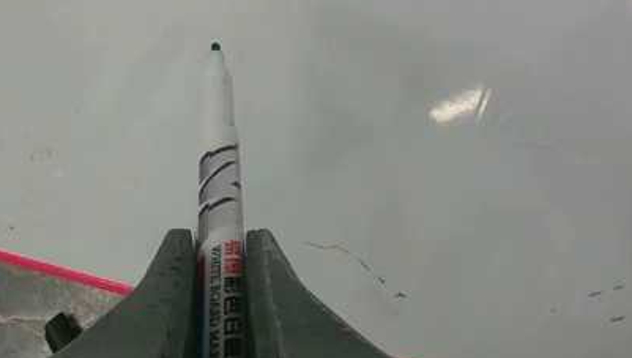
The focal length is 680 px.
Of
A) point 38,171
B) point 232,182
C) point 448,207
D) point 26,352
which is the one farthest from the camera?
point 26,352

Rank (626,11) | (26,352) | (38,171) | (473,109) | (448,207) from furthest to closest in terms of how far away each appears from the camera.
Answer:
1. (26,352)
2. (38,171)
3. (448,207)
4. (473,109)
5. (626,11)

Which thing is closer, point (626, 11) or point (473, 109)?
point (626, 11)

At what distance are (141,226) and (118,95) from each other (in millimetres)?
60

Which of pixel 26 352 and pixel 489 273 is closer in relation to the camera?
pixel 489 273

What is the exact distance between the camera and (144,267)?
0.937ft

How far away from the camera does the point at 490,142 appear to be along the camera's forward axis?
227 millimetres

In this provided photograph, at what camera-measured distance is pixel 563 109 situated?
0.22m

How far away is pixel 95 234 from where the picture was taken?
28.2cm

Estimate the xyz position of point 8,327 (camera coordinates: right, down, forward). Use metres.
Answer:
(-0.148, 0.072, 0.313)

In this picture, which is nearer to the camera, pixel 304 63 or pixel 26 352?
pixel 304 63

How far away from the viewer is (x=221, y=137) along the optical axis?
0.16m

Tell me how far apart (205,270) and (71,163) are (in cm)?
16.3

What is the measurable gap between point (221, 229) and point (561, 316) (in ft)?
0.57

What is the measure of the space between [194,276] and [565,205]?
156 millimetres

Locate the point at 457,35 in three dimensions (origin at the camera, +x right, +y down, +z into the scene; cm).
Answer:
(4.1, -4.3, 20.9)

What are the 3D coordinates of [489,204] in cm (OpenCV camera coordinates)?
(5.8, 0.8, 24.0)

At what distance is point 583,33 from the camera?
7.99 inches

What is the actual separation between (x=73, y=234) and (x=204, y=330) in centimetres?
19.5

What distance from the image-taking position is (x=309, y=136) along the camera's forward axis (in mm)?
237

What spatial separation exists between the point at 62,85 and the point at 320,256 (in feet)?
0.39

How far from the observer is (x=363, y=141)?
23.4cm

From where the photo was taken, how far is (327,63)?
22.1cm
